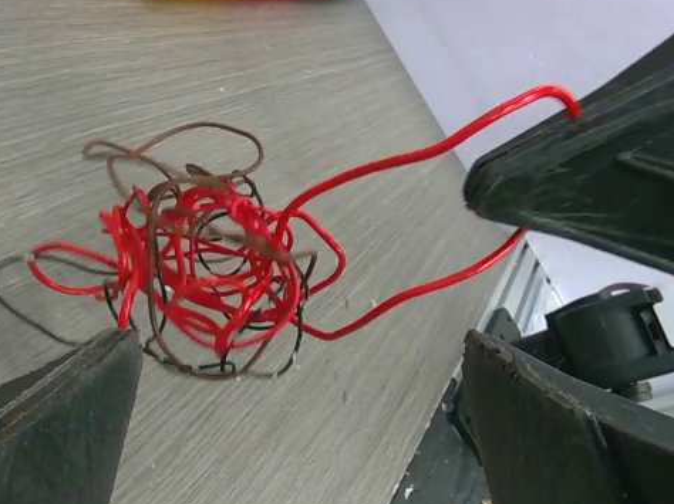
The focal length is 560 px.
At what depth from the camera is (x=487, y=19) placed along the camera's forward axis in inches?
27.42

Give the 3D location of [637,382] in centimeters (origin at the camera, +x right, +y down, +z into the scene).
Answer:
(22.5, 9.8, 42.2)

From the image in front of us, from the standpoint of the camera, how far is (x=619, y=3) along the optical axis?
25.11 inches

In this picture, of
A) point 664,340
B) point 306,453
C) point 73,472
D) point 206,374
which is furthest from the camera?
point 664,340

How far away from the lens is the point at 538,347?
1.588 feet

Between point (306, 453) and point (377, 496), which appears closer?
point (306, 453)

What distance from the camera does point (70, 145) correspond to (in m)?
0.279

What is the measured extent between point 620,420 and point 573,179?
72 mm

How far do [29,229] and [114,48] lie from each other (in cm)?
14.2

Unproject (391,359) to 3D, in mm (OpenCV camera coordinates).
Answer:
(41, 81, 417)

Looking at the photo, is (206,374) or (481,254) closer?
(206,374)

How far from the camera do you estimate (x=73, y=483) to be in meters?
0.103

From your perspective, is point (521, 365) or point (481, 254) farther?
point (481, 254)

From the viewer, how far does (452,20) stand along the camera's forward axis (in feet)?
2.337

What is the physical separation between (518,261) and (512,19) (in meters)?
0.296

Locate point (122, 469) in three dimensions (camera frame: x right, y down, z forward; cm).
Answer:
(-9.1, 9.3, 22.9)

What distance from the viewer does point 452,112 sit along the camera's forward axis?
29.36 inches

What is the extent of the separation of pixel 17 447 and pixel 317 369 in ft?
0.896

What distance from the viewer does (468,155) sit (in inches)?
29.01

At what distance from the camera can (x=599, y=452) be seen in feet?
0.267

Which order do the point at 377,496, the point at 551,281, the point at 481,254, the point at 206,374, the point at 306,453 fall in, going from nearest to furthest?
the point at 206,374 → the point at 306,453 → the point at 377,496 → the point at 481,254 → the point at 551,281

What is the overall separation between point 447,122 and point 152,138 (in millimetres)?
495

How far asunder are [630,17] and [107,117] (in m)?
0.590
